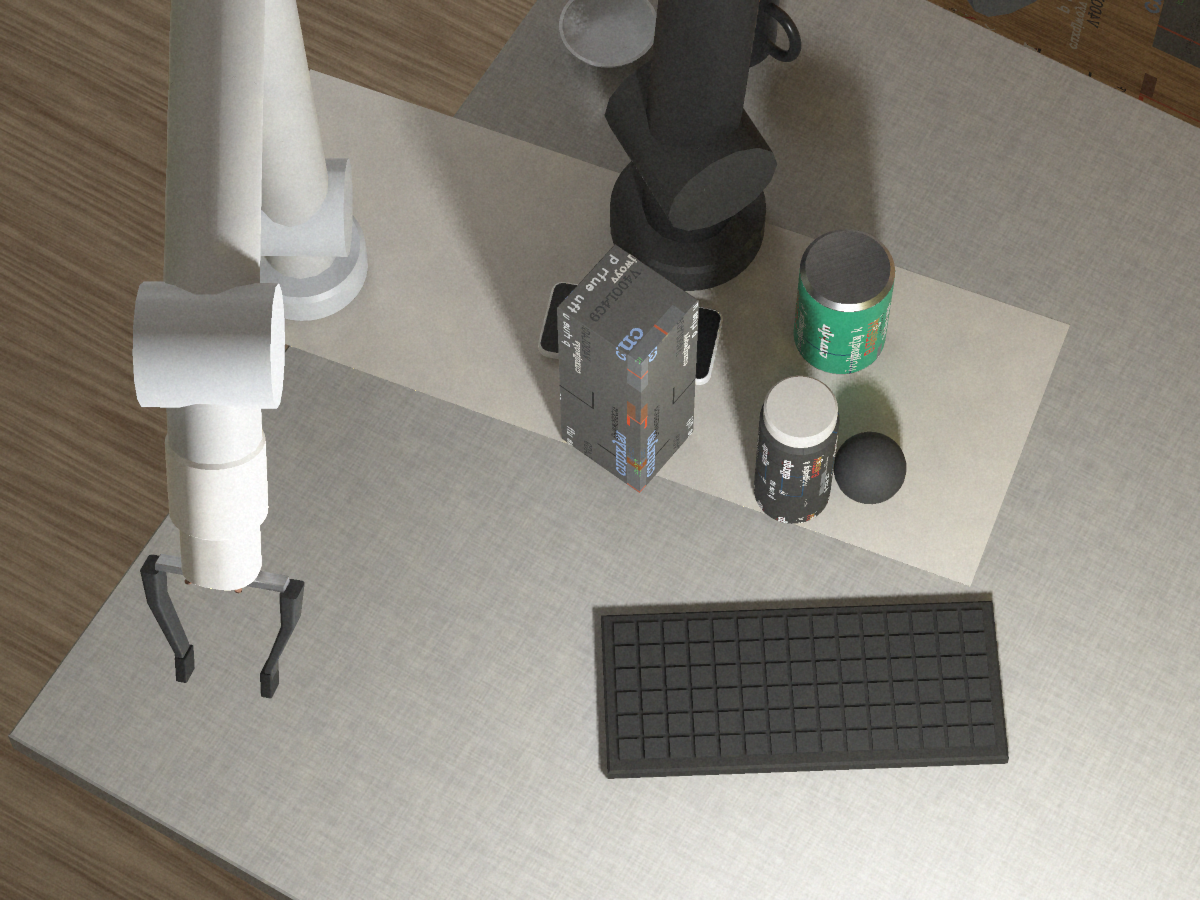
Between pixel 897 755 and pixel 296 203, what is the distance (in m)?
0.62

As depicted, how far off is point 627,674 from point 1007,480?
0.35 m

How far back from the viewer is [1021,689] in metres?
2.43

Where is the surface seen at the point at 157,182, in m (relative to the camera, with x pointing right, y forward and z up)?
(-0.517, 3.730, 0.312)

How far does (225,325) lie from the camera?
1.94 meters

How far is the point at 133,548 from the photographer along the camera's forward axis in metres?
3.52

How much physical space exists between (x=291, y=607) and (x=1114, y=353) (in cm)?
80.4

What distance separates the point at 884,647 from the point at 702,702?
146mm

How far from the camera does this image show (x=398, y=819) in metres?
2.39

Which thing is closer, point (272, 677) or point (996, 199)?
point (272, 677)

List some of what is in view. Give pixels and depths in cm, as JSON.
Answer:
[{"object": "can", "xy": [843, 301], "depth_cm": 246.0}, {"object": "ball", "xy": [870, 467], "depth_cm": 245.8}]

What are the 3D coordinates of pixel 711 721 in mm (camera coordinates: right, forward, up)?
(84, 2403, -204)

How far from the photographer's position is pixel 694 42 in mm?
2331

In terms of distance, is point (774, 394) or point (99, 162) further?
point (99, 162)

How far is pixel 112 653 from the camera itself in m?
2.45

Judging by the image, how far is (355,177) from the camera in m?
2.64

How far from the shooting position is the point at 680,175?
2448 mm

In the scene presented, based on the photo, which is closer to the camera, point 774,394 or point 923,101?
point 774,394
